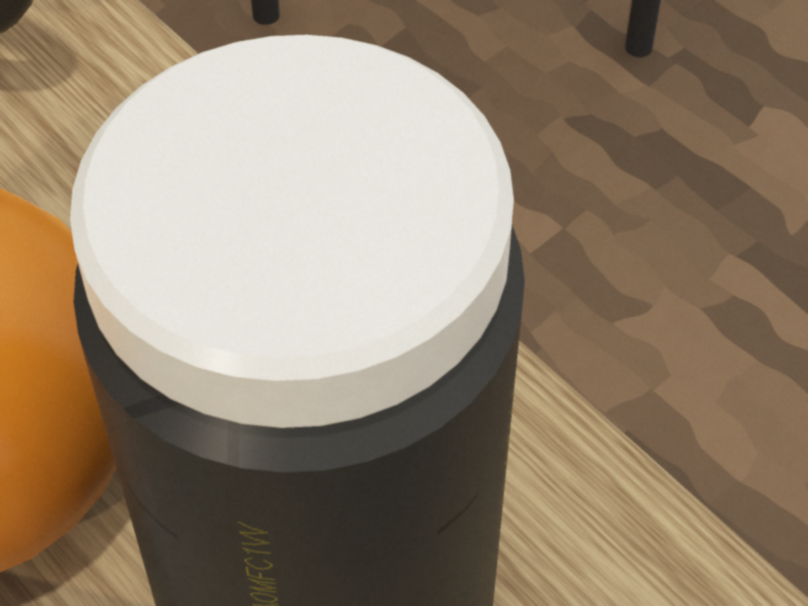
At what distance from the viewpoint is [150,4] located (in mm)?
1714

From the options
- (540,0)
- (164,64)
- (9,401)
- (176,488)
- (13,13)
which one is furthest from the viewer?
(540,0)

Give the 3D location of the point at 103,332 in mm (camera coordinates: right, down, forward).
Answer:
(-39, 4, 219)

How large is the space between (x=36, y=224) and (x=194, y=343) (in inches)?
4.22

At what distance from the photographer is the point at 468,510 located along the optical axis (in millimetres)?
248

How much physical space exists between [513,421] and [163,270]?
150 mm

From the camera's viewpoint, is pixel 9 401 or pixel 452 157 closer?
pixel 452 157

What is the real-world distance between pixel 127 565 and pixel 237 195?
133 millimetres

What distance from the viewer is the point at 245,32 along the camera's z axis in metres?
1.691

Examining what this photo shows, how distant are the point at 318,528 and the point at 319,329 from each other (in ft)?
0.121

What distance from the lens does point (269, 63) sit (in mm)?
230

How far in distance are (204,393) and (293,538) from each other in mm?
32

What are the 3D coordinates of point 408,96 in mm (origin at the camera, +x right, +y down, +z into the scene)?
(1, -28, 226)

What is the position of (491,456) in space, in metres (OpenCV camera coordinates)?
(0.013, 0.023, 0.245)

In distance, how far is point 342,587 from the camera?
244 mm

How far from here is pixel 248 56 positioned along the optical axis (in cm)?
23.1

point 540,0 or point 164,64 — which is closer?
point 164,64

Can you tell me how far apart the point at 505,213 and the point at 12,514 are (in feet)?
0.386

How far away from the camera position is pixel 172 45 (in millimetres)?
409

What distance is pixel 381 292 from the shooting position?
0.207 m

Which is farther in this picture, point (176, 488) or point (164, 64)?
point (164, 64)

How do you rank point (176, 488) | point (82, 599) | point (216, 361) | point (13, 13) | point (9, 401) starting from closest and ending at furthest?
point (216, 361) < point (176, 488) < point (9, 401) < point (82, 599) < point (13, 13)

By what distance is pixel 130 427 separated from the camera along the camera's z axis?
8.84 inches
